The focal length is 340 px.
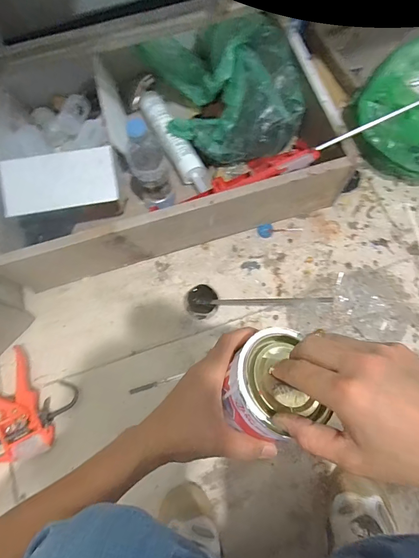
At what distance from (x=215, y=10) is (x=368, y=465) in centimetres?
68.6

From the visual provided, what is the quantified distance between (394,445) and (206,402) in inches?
6.41

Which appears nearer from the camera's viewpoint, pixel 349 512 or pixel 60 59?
pixel 349 512

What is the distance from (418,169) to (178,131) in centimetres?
47.2

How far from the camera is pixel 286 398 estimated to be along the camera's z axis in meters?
0.304

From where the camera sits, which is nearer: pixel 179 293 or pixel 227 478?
pixel 227 478

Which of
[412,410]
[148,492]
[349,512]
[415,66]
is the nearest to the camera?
[412,410]

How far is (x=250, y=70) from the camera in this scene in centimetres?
65.1

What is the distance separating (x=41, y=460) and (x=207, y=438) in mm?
435

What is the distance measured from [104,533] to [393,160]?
72.7 centimetres

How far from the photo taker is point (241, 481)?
0.576m

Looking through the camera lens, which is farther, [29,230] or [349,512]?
[29,230]

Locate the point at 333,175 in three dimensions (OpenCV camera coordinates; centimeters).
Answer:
(21.0, -17.6, 57.5)

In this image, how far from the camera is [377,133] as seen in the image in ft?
2.115

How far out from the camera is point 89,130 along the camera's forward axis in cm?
69.2

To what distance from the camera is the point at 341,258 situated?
0.677 m

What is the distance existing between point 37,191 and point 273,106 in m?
0.445

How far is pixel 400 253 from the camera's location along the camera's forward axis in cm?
67.9

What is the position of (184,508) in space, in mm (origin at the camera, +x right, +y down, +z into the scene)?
(-39, 355, 525)

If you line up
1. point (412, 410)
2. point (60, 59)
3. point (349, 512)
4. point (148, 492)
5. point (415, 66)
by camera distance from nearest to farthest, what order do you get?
point (412, 410)
point (349, 512)
point (148, 492)
point (415, 66)
point (60, 59)

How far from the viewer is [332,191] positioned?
63.2 cm

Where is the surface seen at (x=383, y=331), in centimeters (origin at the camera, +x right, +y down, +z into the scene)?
(32.6, 9.9, 63.7)

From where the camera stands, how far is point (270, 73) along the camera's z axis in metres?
0.653
